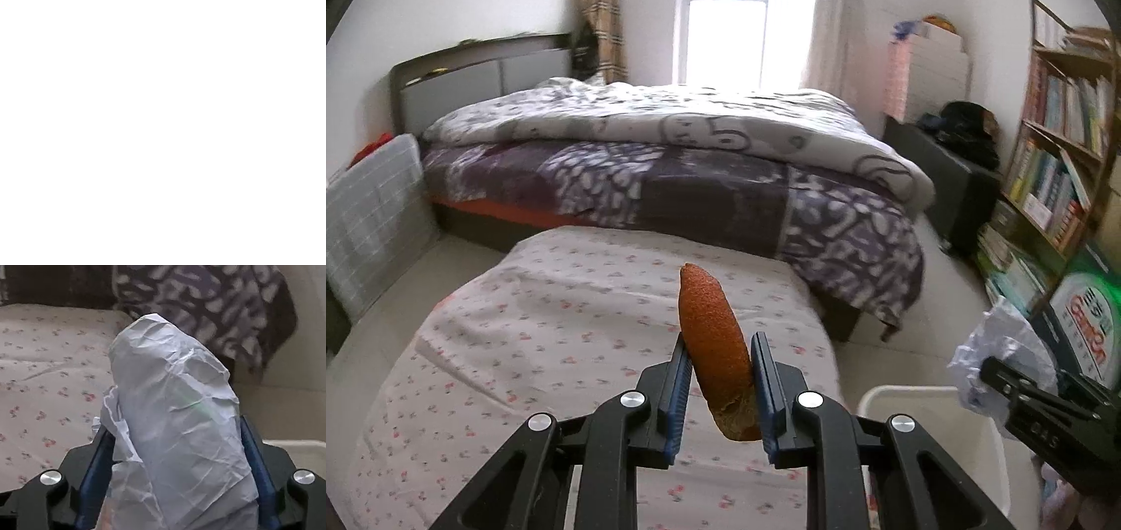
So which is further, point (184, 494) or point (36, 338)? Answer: point (36, 338)
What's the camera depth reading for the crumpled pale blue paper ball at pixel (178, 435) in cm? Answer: 9.3 cm
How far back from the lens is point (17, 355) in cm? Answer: 39.3 cm
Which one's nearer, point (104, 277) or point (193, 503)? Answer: point (193, 503)
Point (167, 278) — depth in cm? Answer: 41.6 cm
